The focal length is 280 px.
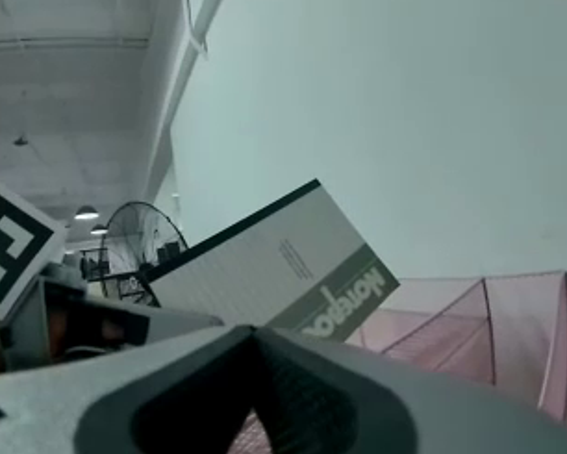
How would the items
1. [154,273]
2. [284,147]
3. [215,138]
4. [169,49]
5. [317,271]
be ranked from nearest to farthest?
[154,273]
[317,271]
[284,147]
[215,138]
[169,49]

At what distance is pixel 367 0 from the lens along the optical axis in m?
0.39

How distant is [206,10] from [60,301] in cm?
126.9

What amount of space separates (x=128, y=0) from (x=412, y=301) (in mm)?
2890

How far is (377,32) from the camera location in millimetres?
398

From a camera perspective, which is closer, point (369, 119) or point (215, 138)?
point (369, 119)

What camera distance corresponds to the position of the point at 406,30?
35.4cm

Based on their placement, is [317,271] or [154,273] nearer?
[154,273]

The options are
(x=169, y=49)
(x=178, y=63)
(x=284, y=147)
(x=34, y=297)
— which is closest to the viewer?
(x=34, y=297)

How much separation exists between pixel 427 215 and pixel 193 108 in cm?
135.8

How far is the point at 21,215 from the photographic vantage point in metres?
0.13

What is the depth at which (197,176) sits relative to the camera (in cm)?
144.0

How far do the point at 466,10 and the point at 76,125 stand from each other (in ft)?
15.32

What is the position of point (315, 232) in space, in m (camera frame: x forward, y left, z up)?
(0.272, -0.031, -0.006)

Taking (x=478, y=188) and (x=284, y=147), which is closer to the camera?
(x=478, y=188)

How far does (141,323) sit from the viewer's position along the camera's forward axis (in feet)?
0.54

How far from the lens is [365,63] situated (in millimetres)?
434

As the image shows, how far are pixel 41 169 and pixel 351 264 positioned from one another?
19.240 ft

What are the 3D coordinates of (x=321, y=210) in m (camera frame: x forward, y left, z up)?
(0.282, -0.039, 0.017)

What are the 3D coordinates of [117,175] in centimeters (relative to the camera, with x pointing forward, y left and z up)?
(513.0, 342.5, 101.8)

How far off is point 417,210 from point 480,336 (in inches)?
8.10

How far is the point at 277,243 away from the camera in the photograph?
254mm

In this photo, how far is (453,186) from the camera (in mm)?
356
